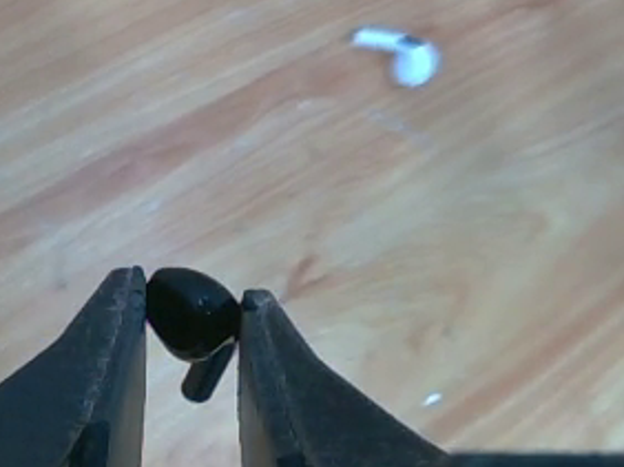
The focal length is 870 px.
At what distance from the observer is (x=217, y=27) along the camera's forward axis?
0.298 m

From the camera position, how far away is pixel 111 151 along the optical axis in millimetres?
278

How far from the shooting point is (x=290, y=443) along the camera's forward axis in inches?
3.19

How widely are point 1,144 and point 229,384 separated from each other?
11.0 cm

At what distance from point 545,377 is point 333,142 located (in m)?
0.130

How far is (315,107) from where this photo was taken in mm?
315

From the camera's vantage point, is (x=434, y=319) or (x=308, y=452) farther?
(x=434, y=319)

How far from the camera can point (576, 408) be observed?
1.209 ft

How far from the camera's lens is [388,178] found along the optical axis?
329 millimetres

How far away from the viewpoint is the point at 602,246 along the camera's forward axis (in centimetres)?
37.8

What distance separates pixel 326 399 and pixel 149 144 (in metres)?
0.203

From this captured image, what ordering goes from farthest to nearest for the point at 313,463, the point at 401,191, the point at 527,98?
the point at 527,98, the point at 401,191, the point at 313,463

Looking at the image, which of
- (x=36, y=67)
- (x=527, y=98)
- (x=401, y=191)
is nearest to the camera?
(x=36, y=67)

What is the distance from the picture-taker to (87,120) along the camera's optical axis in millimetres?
274

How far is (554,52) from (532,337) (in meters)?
0.118

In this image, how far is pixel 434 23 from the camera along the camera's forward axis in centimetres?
34.2

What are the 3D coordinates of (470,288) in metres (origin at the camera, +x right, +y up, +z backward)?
(0.060, -0.021, -0.345)

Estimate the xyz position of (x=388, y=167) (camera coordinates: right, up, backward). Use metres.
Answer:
(0.028, 0.025, -0.329)

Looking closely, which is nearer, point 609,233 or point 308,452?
point 308,452

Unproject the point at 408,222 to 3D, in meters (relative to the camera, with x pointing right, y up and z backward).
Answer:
(0.035, 0.004, -0.333)

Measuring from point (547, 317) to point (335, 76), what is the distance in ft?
0.432

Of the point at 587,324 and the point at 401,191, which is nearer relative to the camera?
the point at 401,191

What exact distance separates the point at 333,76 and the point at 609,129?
13.4cm
